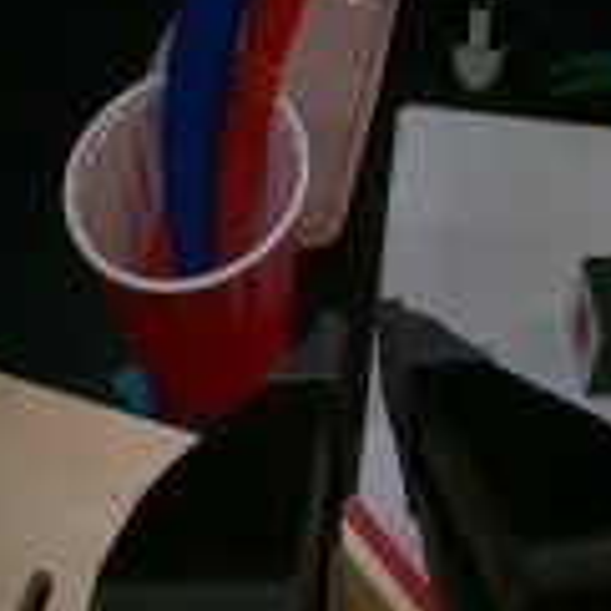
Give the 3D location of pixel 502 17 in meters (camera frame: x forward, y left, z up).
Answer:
(0.506, -0.130, 0.142)

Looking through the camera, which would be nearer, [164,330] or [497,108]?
[164,330]

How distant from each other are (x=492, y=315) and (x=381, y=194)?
0.292 feet

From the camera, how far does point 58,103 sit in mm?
511

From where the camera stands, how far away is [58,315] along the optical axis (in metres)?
0.430

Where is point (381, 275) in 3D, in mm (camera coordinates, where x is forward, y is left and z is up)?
(431, -42, 13)

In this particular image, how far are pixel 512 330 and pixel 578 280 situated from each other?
41mm

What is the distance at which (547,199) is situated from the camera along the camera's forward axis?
45.2 cm

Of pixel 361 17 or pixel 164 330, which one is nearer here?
pixel 164 330

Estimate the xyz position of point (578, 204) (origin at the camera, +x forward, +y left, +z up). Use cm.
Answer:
(45.0, -15.8, 4.4)

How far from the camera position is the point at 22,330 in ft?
1.398

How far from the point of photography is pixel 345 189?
1.486 ft

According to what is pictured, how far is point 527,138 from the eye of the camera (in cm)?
47.6

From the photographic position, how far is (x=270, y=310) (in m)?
0.333

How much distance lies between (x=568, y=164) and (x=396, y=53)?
0.424ft

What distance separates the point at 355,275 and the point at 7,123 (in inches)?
9.40

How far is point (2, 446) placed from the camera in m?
0.259

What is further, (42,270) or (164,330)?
(42,270)

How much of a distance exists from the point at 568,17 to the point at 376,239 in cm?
20.8

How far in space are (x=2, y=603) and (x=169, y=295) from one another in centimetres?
10.0

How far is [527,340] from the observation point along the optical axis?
1.335 feet
